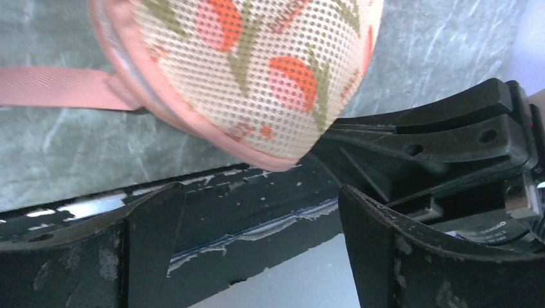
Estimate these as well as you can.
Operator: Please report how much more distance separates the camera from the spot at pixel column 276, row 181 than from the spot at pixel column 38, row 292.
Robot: about 19.1cm
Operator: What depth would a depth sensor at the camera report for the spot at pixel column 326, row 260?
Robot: about 33.5cm
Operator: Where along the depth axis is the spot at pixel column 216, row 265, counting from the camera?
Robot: about 23.6cm
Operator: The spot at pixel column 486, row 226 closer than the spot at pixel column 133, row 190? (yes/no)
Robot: yes
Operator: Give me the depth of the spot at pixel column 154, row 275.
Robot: about 11.2cm
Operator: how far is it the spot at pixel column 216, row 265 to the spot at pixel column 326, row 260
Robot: about 15.4cm
